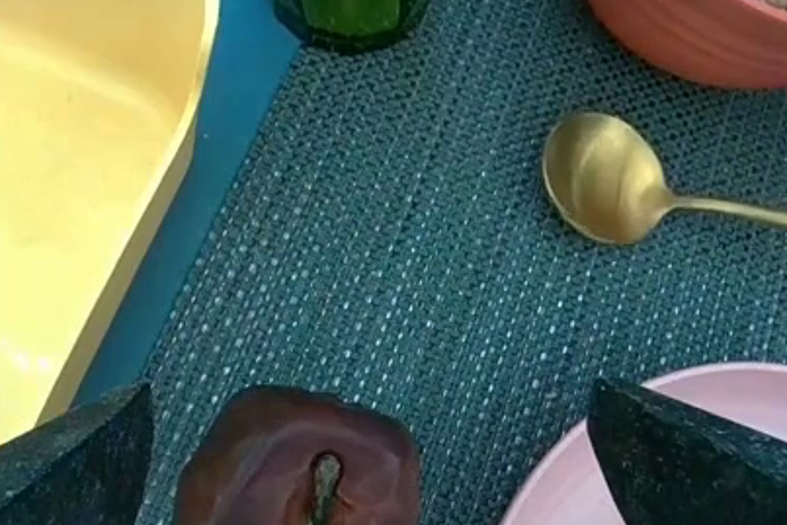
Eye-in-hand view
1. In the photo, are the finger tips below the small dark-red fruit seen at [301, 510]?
nope
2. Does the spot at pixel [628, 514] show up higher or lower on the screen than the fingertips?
lower
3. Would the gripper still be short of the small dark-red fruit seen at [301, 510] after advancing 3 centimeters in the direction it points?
nope
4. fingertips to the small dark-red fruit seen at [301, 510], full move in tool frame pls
left by 1.5 centimeters, down by 3.5 centimeters, forward by 1.9 centimeters
